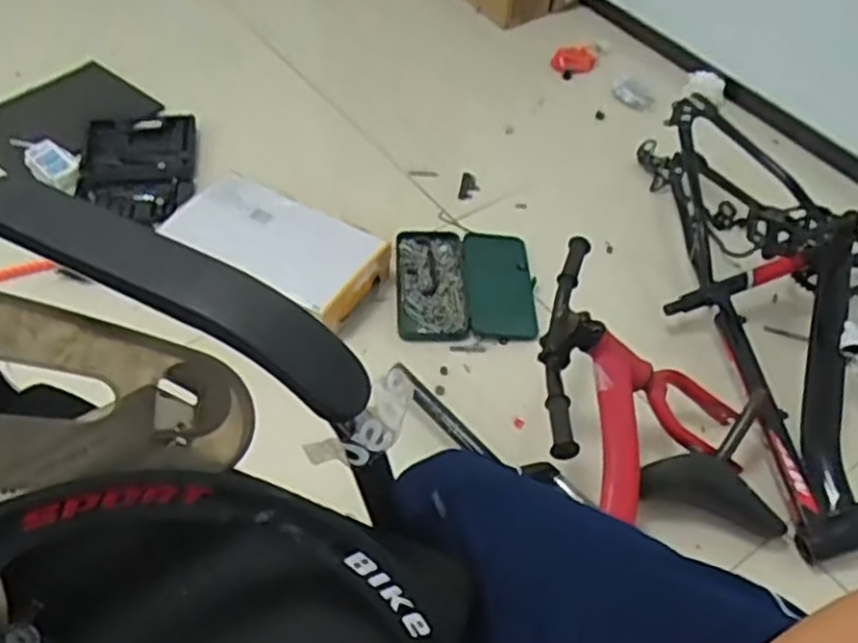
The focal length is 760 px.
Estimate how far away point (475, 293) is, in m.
1.326
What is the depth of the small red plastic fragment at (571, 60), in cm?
176.1
